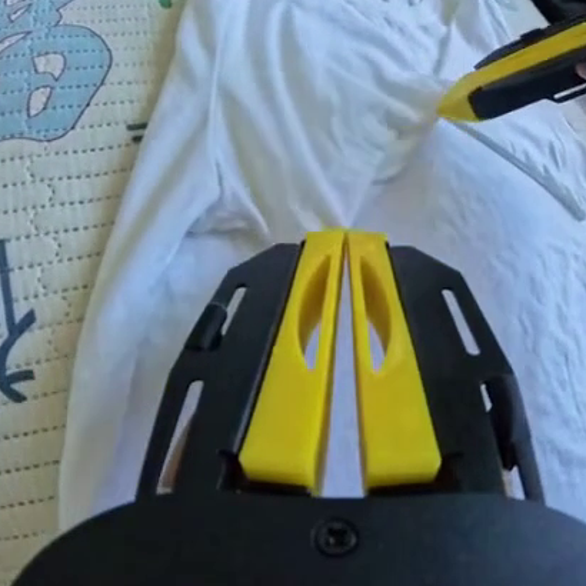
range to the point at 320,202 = 215 mm.
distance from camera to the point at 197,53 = 205 mm.
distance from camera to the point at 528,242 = 271 mm.
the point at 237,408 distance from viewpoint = 76 mm.
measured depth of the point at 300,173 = 215 mm.
